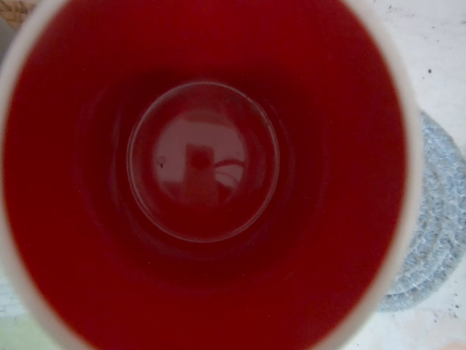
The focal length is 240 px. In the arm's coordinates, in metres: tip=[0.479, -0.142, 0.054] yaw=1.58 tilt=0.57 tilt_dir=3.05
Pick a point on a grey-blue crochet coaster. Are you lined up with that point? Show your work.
Grey-blue crochet coaster: at (441, 238)
Spot straight below the gripper: (208, 264)
Error right in the picture ≈ 0.130 m
Error up in the picture ≈ 0.012 m
Picture right, in the arm's axes = (cos(yaw), sin(yaw)) = (cos(1.58), sin(1.58)) = (-0.009, 1.000)
Picture up, in the arm's axes = (-sin(yaw), cos(yaw)) = (-1.000, -0.009)
Move = error right × picture right + error up × picture up = 0.130 × (-0.009, 1.000) + 0.012 × (-1.000, -0.009) = (-0.013, 0.130) m
Target = tip + move = (0.479, -0.142) + (-0.013, 0.130) = (0.466, -0.012) m
Distance to move = √((-0.013)² + 0.130²) = 0.131 m
Lined up (within 0.02 m)? 0.131 ≥ 0.02, so no
